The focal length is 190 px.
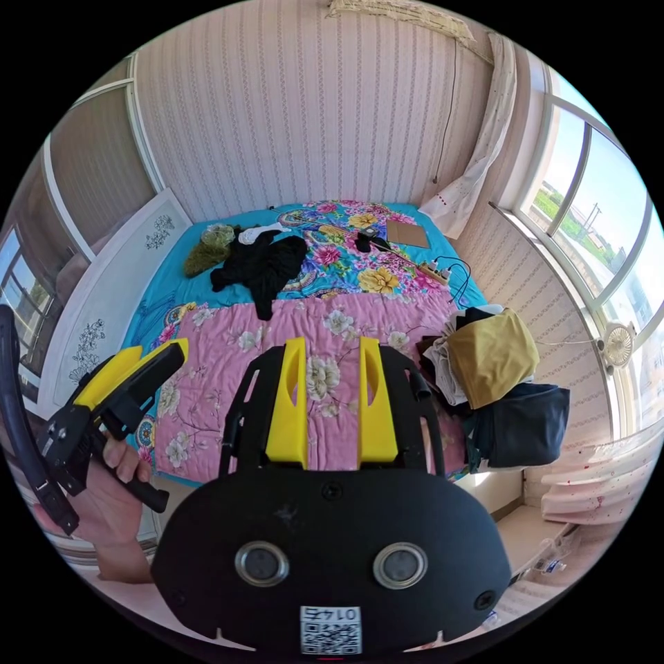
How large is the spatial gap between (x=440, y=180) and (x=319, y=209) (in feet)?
3.48

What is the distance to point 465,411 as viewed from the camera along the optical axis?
20.99 inches

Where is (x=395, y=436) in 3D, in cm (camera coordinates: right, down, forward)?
(2.3, 3.5, 6.4)

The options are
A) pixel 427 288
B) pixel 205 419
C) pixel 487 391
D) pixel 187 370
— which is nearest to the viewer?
pixel 487 391

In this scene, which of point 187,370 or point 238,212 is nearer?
point 187,370

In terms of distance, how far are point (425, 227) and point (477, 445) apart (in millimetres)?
1375

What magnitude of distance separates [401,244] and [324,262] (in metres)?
0.50

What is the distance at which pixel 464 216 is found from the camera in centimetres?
122.8

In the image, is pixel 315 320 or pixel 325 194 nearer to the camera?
pixel 315 320

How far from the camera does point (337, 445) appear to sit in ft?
1.87

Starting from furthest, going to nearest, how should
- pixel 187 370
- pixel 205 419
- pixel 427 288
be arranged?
pixel 427 288 > pixel 187 370 > pixel 205 419

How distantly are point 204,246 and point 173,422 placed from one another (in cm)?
103.6

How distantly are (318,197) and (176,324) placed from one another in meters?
1.37

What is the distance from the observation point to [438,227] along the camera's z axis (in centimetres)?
137.9

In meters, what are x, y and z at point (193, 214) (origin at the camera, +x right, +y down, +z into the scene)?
(-1.237, -1.097, 1.237)

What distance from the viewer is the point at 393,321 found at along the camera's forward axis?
78.9cm

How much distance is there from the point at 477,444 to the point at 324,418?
0.50m

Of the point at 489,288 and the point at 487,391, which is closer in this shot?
the point at 487,391

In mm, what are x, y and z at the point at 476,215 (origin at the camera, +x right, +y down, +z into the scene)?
(1225, -1066, 1200)

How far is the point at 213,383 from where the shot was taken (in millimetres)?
661

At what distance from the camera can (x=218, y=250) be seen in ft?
3.31

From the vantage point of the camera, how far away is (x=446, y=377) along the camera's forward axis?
518 mm

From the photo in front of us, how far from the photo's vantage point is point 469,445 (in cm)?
48.5
